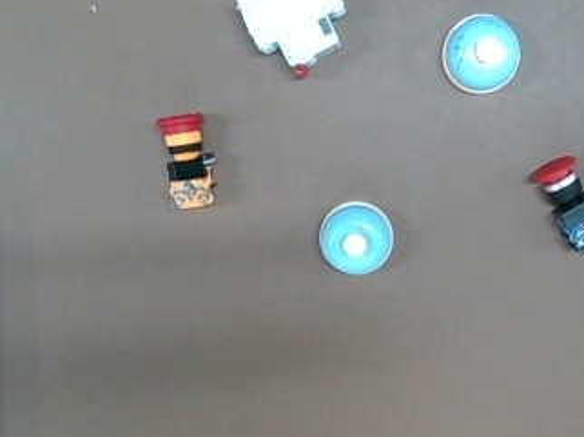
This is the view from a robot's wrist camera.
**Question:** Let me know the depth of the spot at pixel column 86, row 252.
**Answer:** approx. 64.7 cm

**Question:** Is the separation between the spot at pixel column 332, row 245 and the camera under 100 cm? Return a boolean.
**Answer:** true

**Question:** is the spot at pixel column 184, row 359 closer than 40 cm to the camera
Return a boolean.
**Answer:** false

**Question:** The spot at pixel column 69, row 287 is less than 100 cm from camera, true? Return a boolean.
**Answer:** true

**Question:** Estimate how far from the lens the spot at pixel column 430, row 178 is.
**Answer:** approx. 60.2 cm

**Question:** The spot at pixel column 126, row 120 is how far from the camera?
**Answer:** approx. 62.7 cm

